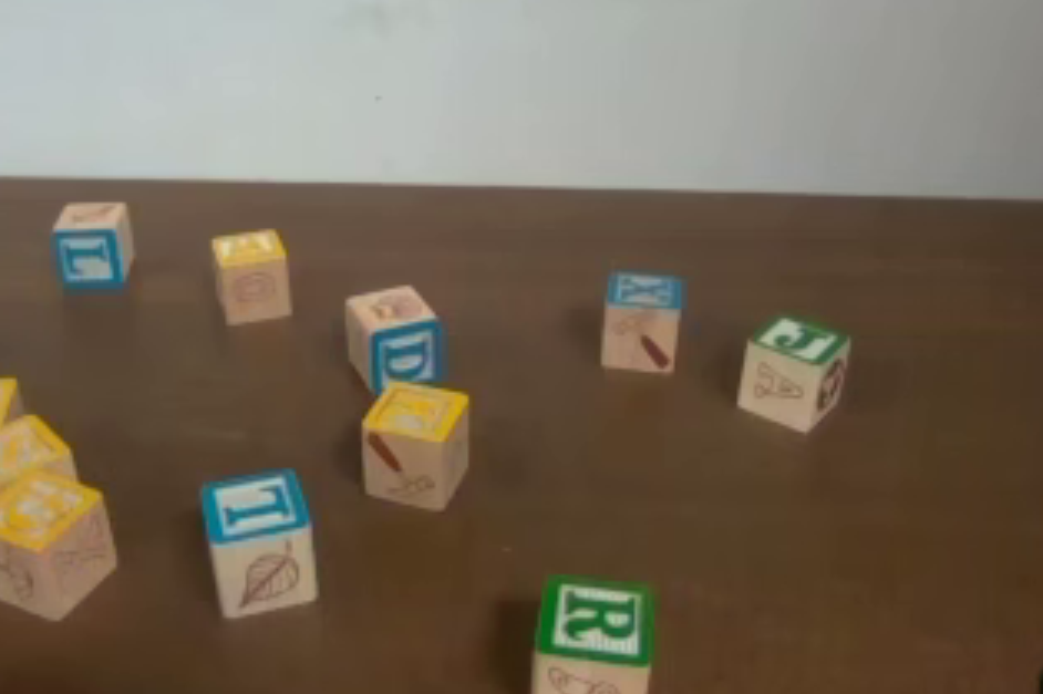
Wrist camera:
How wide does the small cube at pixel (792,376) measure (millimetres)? About 39 mm
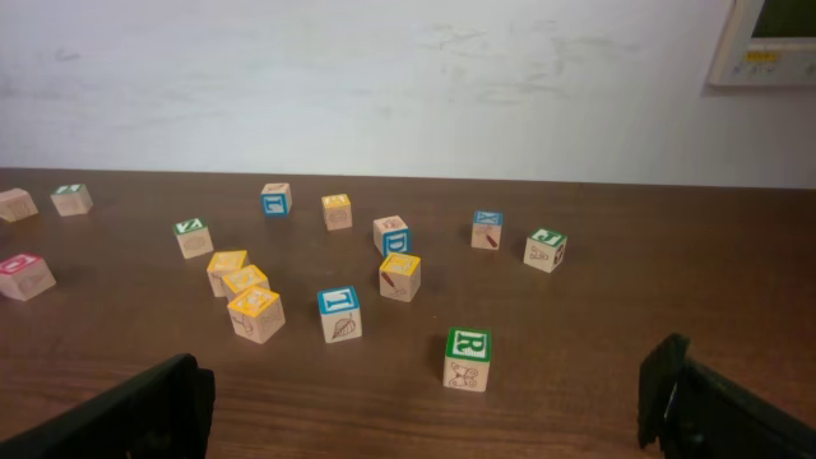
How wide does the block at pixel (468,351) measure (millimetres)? About 30 mm
